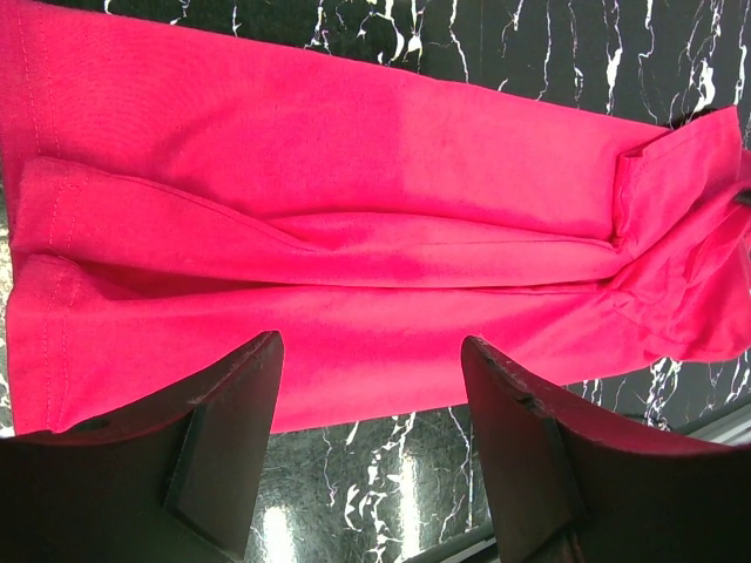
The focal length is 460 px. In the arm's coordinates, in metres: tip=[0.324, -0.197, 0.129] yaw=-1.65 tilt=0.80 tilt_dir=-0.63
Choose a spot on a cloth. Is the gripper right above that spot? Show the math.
Cloth: at (215, 190)
Going straight down, the gripper lands at: (274, 283)
Gap right in the image ≈ -0.027 m
Gap up in the image ≈ 0.048 m
Image right, in the arm's axes = (cos(yaw), sin(yaw)) = (cos(-1.65), sin(-1.65)) = (-0.079, -0.997)
Image up, in the arm's axes = (-sin(yaw), cos(yaw)) = (0.997, -0.079)
Move = gap right * image right + gap up * image up = -0.027 * (-0.079, -0.997) + 0.048 * (0.997, -0.079) = (0.050, 0.023) m
Target = tip + move = (0.324, -0.197) + (0.050, 0.023) = (0.374, -0.174) m
Length of the move = sqrt(0.050^2 + 0.023^2) = 0.055 m
Lined up (within 0.02 m)? 0.055 >= 0.02, so no
